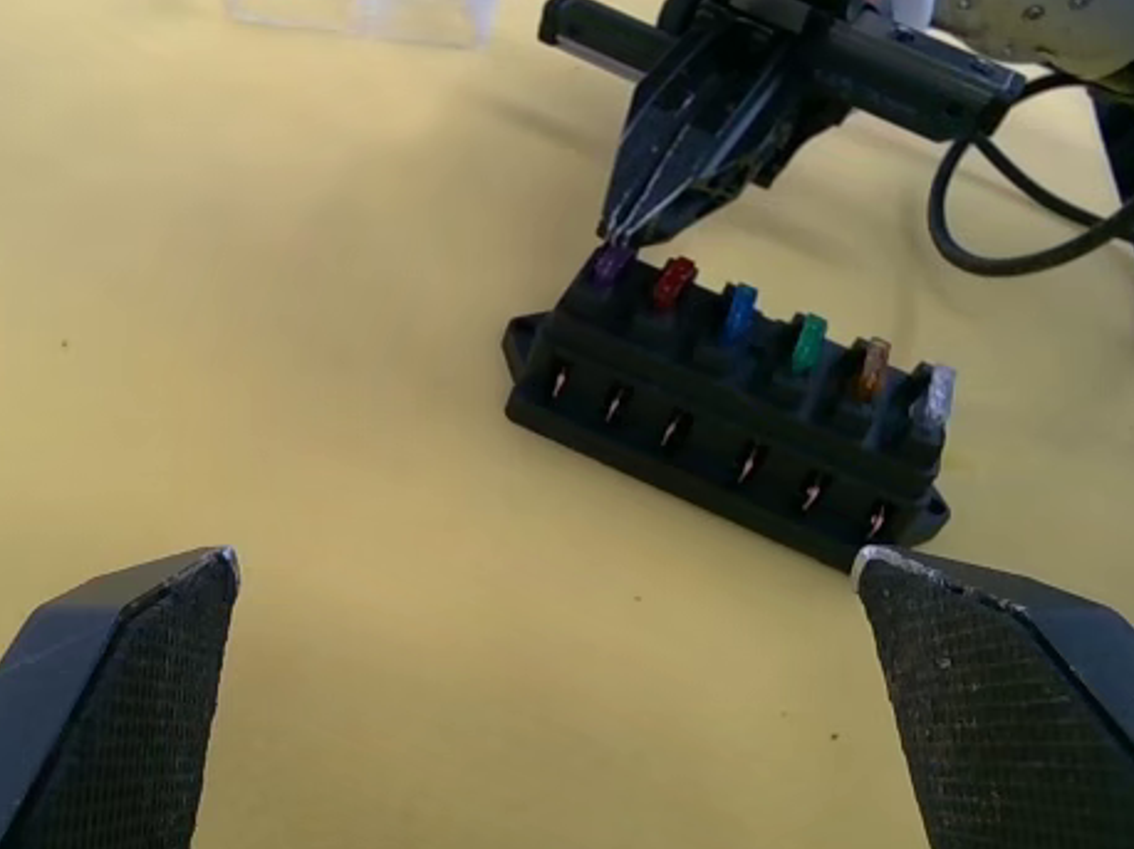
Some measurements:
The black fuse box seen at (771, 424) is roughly 0.047 m across.
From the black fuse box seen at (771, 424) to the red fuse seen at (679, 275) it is 0.040 m.
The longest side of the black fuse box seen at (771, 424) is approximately 0.104 m.
